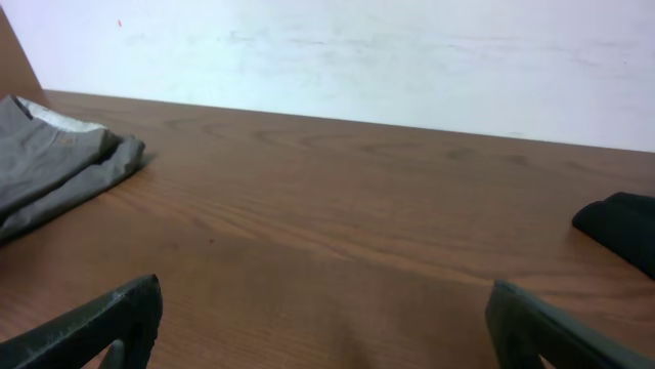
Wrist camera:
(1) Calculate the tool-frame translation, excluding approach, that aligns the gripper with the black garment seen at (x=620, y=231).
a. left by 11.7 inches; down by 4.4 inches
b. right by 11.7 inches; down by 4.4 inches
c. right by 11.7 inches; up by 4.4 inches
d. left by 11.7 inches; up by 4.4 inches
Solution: b
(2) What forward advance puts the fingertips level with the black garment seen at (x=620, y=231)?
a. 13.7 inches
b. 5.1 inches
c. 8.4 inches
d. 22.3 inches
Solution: c
